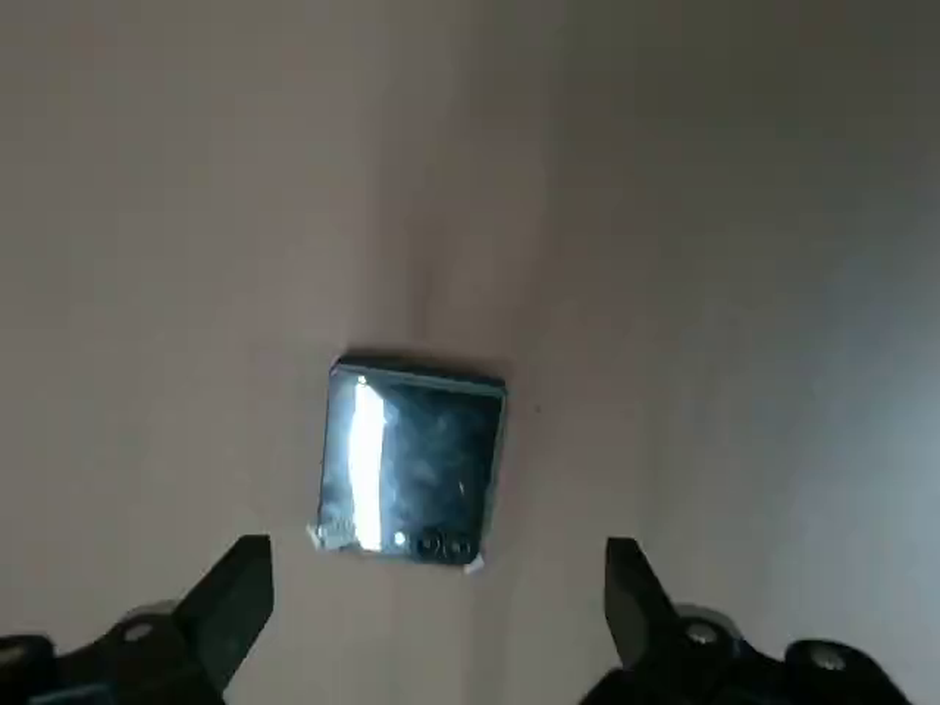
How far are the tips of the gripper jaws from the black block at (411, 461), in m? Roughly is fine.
Around 0.09m.

